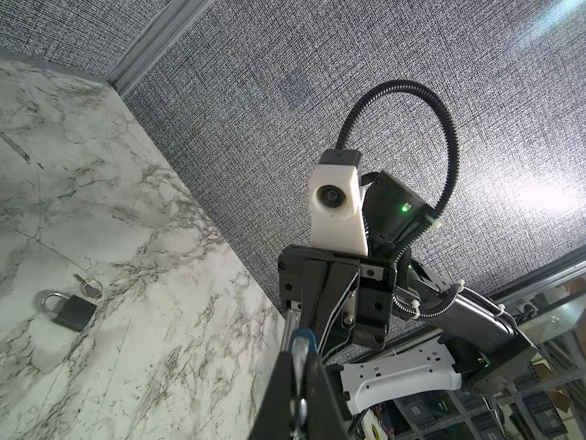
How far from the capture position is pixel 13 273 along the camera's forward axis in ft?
0.87

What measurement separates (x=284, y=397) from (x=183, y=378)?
371 millimetres

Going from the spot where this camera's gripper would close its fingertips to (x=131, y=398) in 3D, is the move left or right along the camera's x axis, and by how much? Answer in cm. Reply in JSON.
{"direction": "left", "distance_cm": 19.4}

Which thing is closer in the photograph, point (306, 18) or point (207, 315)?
point (207, 315)

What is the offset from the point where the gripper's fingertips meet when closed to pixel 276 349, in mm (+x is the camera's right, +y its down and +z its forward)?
(-40, 239, 492)

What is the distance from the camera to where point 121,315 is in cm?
33.1

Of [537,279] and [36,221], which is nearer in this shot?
[36,221]

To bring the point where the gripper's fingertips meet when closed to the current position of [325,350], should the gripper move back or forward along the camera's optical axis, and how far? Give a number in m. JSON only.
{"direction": "forward", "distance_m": 0.078}

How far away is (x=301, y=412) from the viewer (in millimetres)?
63

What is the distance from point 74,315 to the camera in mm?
280

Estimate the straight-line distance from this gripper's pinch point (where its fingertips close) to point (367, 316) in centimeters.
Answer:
13.2

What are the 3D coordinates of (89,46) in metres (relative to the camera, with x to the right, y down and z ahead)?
(-0.419, -0.332, 0.520)

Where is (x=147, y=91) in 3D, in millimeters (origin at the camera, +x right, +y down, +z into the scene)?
(-373, -307, 643)

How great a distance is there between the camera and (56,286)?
289 mm

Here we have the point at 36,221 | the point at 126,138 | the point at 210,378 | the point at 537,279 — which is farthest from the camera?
the point at 537,279

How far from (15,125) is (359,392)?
641 mm

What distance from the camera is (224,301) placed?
0.52m

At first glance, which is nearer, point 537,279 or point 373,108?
point 373,108

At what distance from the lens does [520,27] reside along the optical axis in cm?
53.1

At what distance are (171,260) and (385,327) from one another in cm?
39.6

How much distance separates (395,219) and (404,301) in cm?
9.6

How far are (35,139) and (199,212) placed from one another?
30.5 cm

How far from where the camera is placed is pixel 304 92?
608 millimetres

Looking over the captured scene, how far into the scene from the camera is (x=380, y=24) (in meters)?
0.56

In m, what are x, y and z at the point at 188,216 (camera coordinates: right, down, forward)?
(-0.240, -0.006, 0.568)

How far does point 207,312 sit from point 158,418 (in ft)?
0.57

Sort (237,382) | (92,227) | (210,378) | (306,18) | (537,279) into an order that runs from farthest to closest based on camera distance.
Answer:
(537,279) > (306,18) > (237,382) > (210,378) > (92,227)
